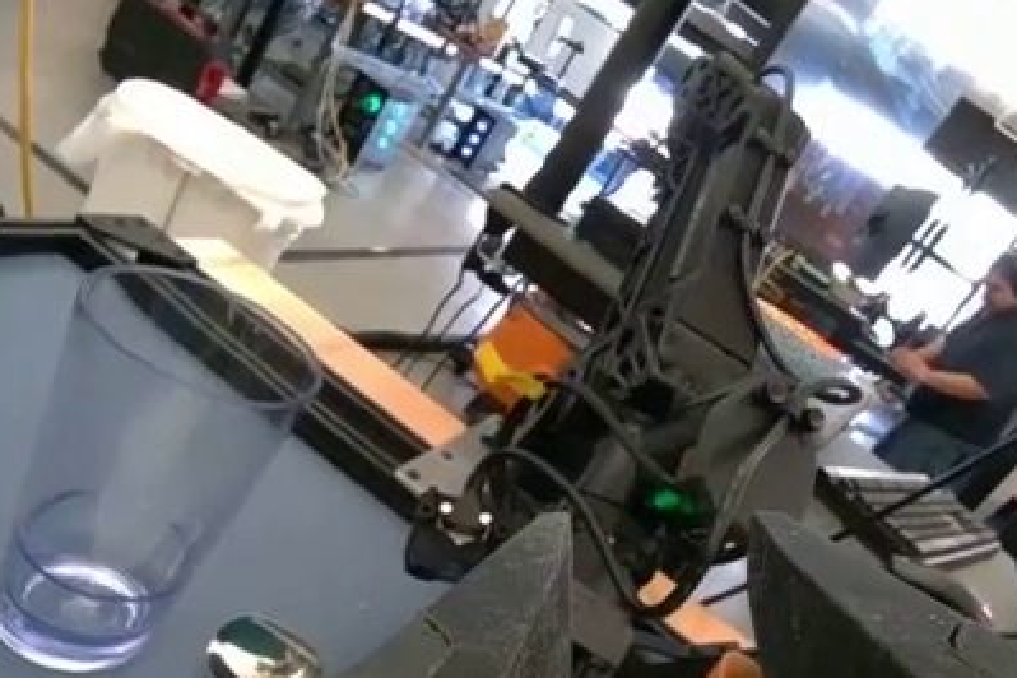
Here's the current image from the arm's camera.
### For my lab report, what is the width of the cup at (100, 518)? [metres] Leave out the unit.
0.074

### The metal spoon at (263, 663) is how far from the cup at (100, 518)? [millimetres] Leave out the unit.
120

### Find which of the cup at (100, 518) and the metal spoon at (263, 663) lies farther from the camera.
metal spoon

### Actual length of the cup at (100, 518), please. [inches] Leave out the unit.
6.4

